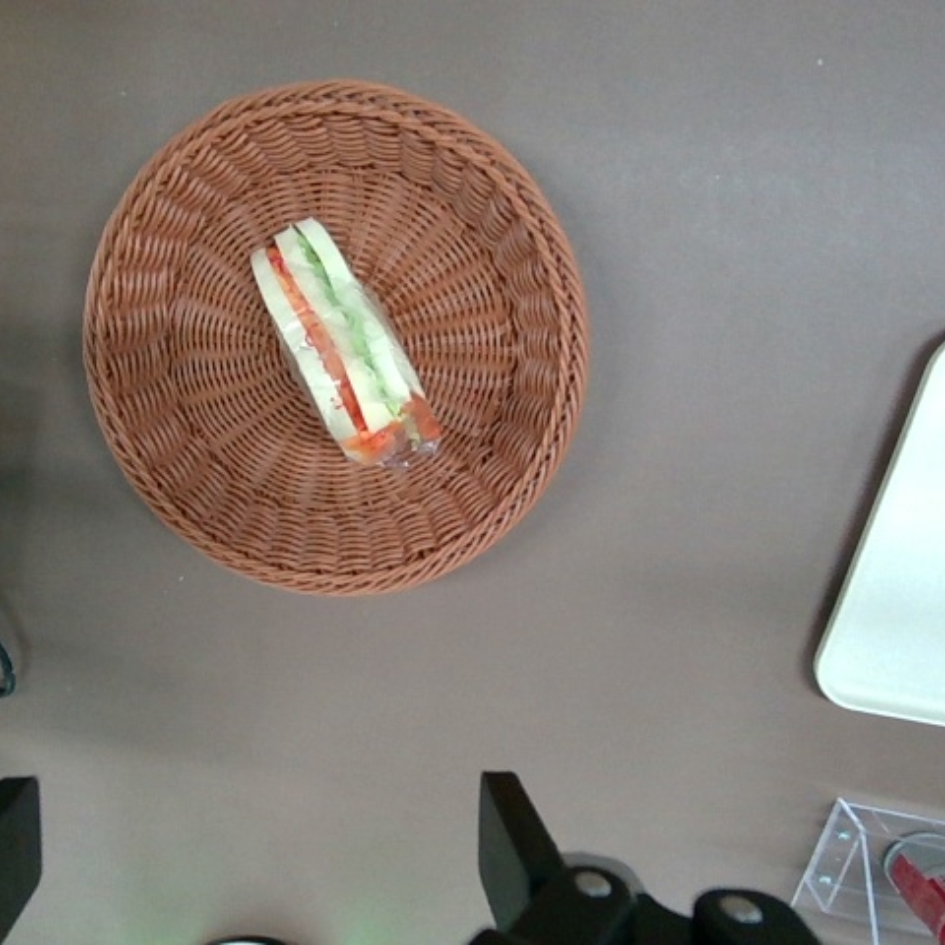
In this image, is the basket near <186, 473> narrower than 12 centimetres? No.
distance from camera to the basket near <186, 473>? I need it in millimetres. 490 millimetres.
